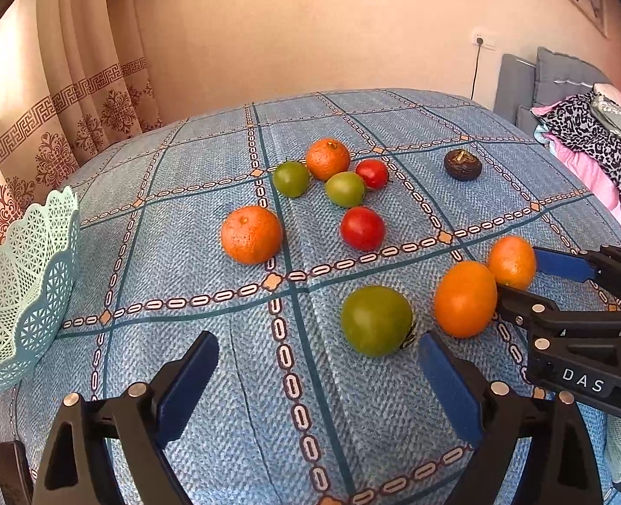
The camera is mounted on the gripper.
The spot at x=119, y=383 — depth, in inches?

4 in

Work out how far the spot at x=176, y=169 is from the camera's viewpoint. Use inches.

10 in

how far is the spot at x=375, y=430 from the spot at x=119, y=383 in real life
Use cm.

14 cm

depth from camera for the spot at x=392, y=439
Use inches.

4 in

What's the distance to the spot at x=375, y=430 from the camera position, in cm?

10 cm

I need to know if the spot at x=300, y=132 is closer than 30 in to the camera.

Yes

